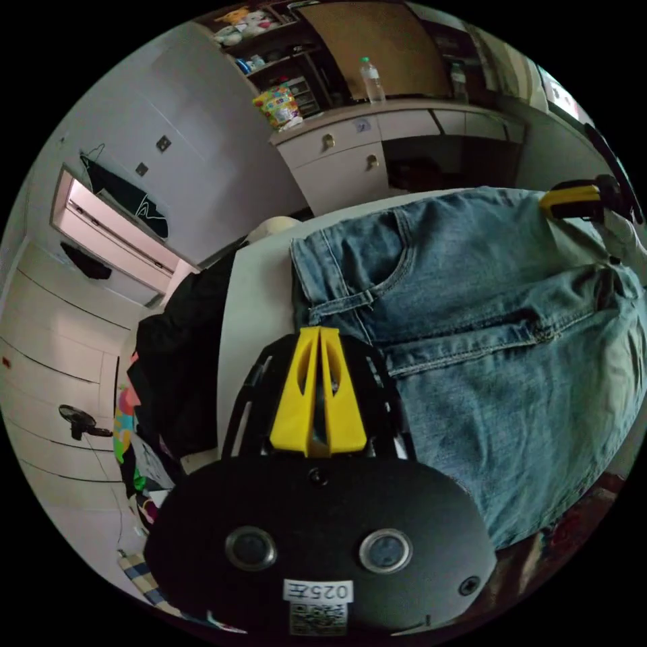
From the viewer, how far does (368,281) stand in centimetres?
17.3

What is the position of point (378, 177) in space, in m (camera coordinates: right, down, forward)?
(0.246, -0.748, 0.731)

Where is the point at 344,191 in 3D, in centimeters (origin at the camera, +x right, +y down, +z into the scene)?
(7.9, -70.2, 80.9)

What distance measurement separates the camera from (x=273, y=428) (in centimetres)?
6.4

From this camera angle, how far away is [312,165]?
65.0cm

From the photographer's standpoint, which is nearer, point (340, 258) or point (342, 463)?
point (342, 463)

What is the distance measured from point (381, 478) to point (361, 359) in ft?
0.196

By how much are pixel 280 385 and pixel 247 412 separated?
0.019m

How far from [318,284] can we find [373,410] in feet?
0.456

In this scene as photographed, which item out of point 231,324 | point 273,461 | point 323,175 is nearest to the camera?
point 273,461

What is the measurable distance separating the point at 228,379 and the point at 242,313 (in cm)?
9.1

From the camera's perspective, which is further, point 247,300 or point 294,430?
point 247,300

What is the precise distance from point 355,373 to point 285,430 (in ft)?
0.136

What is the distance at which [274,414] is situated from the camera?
0.069m

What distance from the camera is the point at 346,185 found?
774 mm

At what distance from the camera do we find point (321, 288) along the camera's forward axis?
182mm

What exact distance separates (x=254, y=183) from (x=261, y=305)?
140.3 cm

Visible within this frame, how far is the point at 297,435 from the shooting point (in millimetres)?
62

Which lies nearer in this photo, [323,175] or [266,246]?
[266,246]

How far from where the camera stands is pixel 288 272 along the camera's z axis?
0.241m

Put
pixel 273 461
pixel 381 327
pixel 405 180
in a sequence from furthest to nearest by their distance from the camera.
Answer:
pixel 405 180 → pixel 381 327 → pixel 273 461

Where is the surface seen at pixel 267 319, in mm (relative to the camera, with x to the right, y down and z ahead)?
(-77, -12, 228)

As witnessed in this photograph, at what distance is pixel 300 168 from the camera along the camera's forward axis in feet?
2.159
